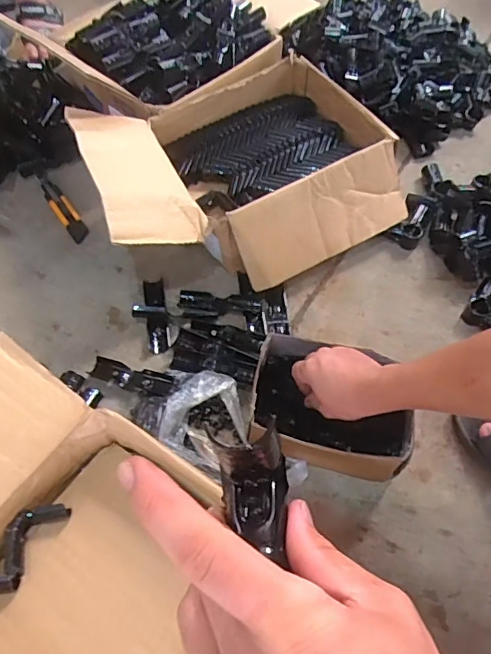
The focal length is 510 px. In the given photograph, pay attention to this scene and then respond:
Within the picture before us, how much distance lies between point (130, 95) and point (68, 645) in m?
0.798

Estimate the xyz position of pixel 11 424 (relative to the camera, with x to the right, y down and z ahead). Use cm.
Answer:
(-25.6, 10.6, 56.1)

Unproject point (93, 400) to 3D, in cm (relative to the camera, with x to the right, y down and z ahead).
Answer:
(-21.8, 10.5, 73.6)

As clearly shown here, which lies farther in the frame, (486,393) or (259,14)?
(259,14)

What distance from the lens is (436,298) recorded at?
81.2 centimetres

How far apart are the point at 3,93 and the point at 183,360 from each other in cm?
65.5

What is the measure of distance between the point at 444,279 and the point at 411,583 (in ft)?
1.508

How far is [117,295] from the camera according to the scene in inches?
32.78

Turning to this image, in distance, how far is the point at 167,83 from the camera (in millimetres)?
904

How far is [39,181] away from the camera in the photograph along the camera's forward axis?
0.983m

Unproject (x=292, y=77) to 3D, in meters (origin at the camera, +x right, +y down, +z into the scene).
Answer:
(0.089, -0.475, 0.949)

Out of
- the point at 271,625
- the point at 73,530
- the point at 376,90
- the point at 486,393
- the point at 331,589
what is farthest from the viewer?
the point at 376,90

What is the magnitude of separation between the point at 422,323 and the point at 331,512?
0.323m

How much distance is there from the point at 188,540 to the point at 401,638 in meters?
0.088

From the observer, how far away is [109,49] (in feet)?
2.902

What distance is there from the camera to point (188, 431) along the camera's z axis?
69.6cm

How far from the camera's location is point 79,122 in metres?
0.774

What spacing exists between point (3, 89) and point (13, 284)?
0.406m

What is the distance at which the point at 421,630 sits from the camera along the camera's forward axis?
0.205m

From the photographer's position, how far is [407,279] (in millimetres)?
832

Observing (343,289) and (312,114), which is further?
(312,114)

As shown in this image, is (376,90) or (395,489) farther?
(376,90)

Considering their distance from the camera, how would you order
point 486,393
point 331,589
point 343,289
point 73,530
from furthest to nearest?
point 343,289, point 73,530, point 486,393, point 331,589
